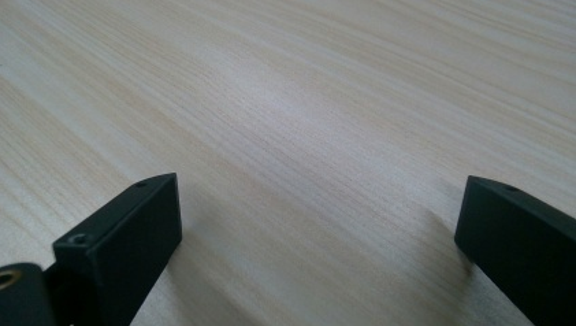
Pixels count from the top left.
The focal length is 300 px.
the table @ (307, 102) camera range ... 0.125 metres
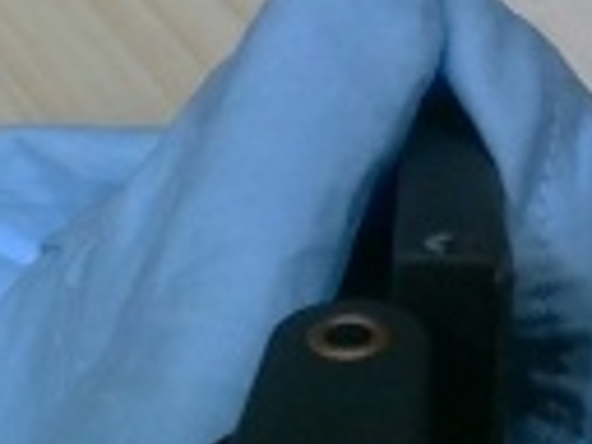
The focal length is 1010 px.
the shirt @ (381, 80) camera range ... 0.103 metres
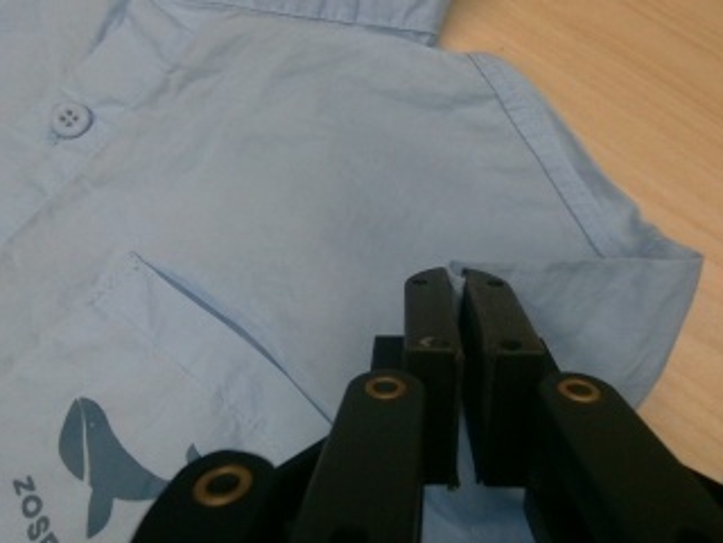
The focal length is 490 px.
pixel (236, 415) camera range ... 0.125 metres
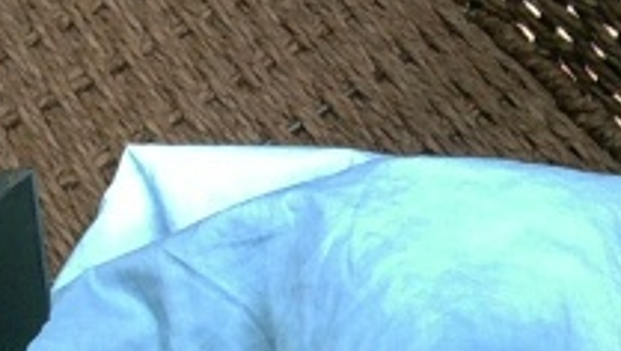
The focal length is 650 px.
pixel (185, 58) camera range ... 0.210 metres
